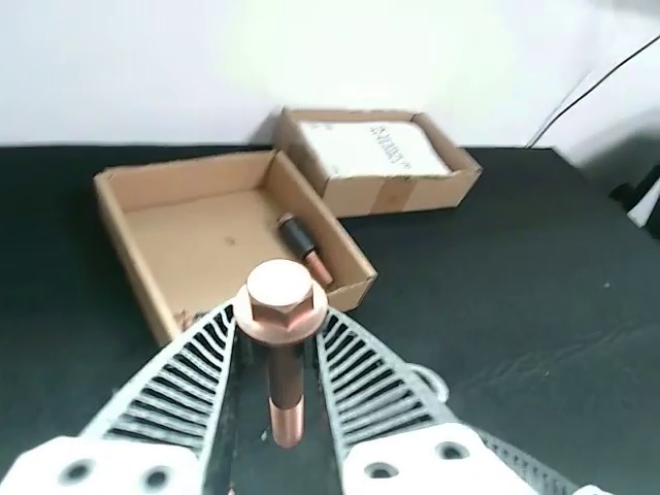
Which lies at the greater depth: the bolt @ x=279, y=360 or the spot at x=360, y=292?
Answer: The spot at x=360, y=292
Report the depth value at the spot at x=52, y=432. A rough figure will do. Say it as you would aloud.
Answer: Two hundred eighty-six millimetres
Estimate the camera's range to the spot at x=394, y=54. A rough figure will do. Say it as you would aloud.
Answer: Five hundred forty millimetres
